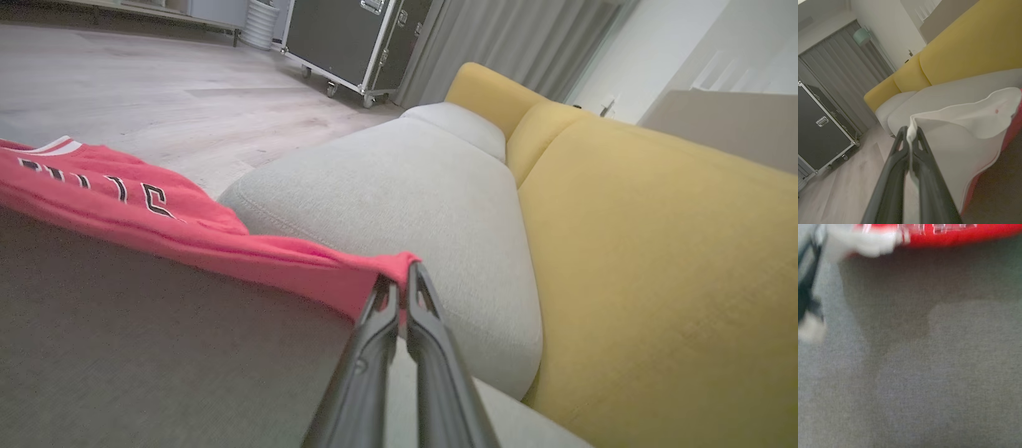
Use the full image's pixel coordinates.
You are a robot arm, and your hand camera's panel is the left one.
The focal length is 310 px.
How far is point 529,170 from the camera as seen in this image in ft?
4.405

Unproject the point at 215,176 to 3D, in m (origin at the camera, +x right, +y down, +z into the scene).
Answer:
(-0.605, -0.237, 1.001)

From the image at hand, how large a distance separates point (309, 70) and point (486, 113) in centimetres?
152.6

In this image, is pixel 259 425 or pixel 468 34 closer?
pixel 259 425

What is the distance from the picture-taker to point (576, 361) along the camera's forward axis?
16.67 inches

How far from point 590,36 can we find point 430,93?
1.467m

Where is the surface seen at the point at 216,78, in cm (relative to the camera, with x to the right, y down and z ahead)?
(-103.0, -96.1, 170.5)

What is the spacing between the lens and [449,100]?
7.921 ft

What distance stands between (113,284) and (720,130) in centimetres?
130.5

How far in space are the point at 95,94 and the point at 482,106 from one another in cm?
219.1

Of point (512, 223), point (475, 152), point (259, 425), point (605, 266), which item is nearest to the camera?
point (259, 425)

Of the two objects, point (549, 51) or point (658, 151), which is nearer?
point (658, 151)

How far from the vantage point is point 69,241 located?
22.4 cm

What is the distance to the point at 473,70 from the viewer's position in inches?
89.47

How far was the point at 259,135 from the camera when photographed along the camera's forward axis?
1363 mm

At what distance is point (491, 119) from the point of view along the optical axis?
230.5cm

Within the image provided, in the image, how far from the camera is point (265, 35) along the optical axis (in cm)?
266.6

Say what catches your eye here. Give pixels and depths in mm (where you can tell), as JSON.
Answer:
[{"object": "sofa", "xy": [404, 186], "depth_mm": 595}, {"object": "garment", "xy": [186, 228]}]
